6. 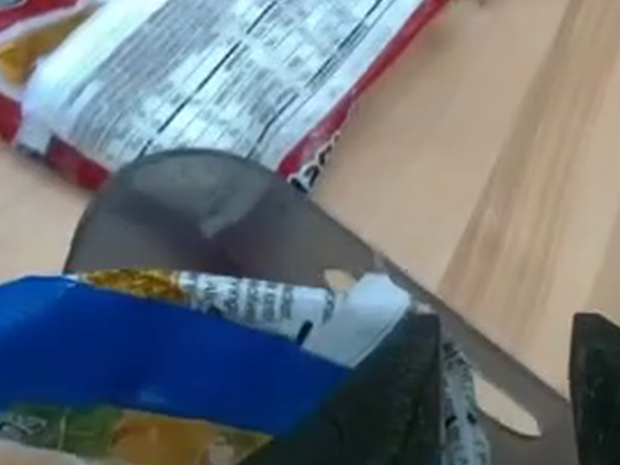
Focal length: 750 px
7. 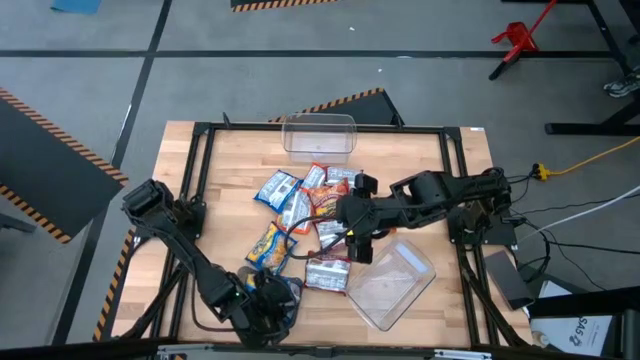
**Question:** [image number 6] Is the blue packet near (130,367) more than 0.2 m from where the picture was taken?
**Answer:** Nope

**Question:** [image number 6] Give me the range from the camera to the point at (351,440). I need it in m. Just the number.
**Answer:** 0.068

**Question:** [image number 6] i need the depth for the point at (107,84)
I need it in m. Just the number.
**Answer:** 0.204

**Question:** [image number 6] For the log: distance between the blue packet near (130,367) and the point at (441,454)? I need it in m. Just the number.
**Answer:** 0.041

